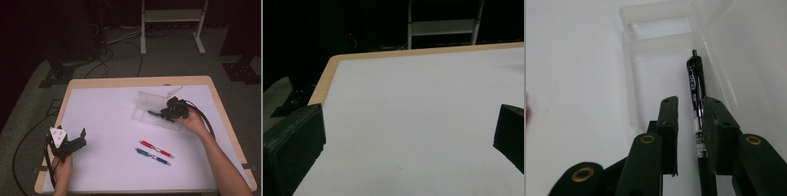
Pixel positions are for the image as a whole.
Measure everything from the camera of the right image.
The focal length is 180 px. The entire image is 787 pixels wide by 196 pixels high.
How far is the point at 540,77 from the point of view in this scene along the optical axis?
0.172 m

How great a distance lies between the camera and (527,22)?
7.85 inches

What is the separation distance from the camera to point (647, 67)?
0.550 feet

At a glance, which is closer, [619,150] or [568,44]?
[619,150]

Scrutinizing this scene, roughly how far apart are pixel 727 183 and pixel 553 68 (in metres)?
0.176

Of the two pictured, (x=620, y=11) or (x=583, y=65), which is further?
(x=620, y=11)

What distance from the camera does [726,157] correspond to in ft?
0.232

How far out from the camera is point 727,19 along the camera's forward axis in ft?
0.598

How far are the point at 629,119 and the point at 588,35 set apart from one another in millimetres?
101

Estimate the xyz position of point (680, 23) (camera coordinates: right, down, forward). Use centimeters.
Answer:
(2.6, -7.9, 18.4)

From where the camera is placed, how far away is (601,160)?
140 mm

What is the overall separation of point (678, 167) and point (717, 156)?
0.069 metres

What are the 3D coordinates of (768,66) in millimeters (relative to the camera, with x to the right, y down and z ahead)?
(106, -30, 158)

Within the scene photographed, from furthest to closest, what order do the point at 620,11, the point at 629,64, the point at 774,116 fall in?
1. the point at 620,11
2. the point at 629,64
3. the point at 774,116

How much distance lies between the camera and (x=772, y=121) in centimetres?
13.9

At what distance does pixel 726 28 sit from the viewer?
6.99 inches

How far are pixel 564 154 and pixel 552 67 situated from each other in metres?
0.084
